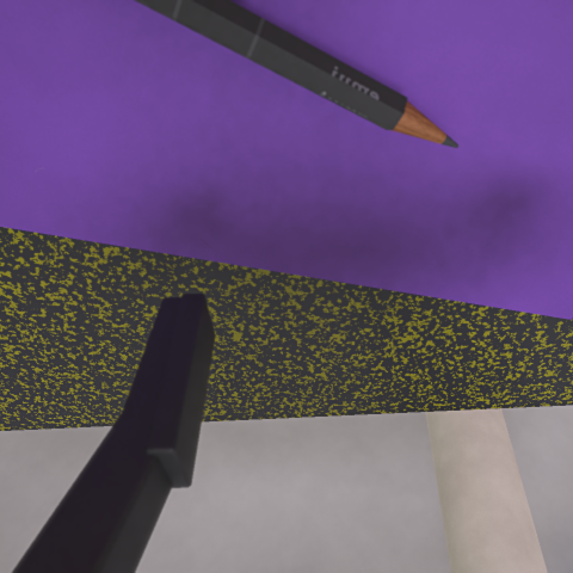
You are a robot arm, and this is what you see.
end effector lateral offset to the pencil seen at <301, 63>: Left by 2.3 cm
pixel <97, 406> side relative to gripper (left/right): Left
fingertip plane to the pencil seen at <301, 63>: 4.8 cm
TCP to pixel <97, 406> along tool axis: 5.5 cm
